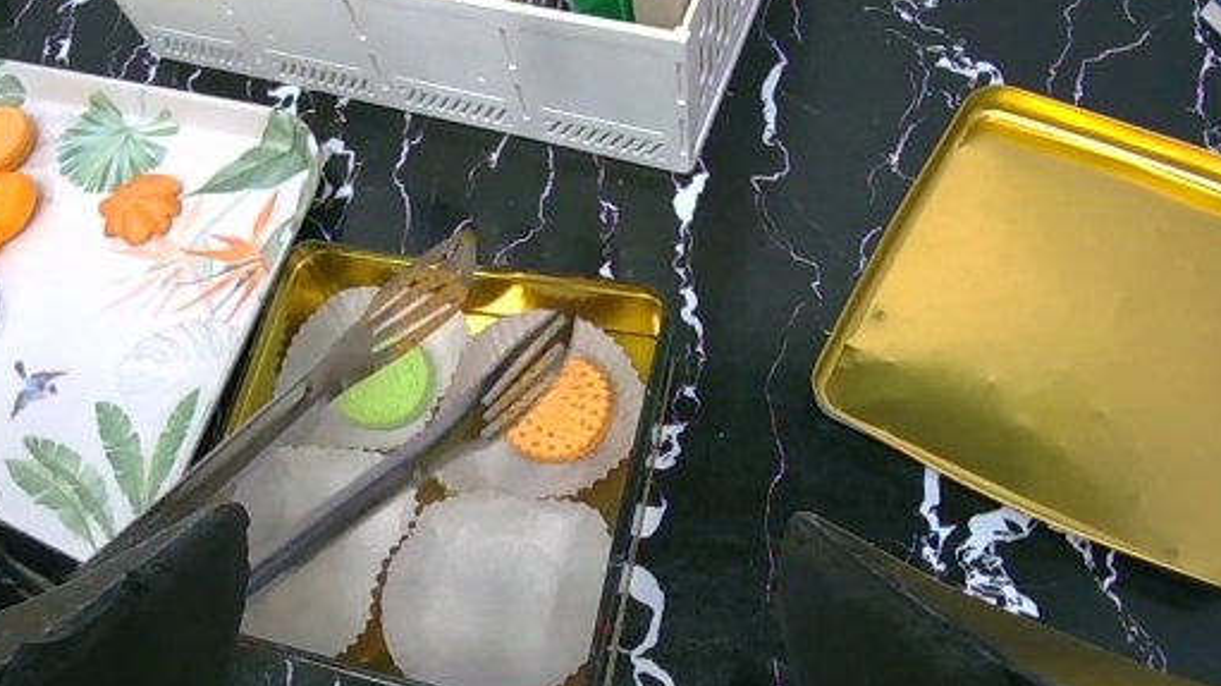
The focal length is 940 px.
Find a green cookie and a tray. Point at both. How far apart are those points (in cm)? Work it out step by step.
Green cookie: pixel (388, 397), depth ≈ 41.9 cm
Tray: pixel (1052, 321), depth ≈ 38.4 cm
Difference across the image ≈ 28.0 cm
Depth difference = 41.9 - 38.4 = 3.5 cm
Distance = √(difference across the image² + depth difference²) = √(28.0² + 3.5²) = 28.2 cm
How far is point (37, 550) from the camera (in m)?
0.246
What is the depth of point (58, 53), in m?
0.562
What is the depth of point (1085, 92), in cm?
42.0
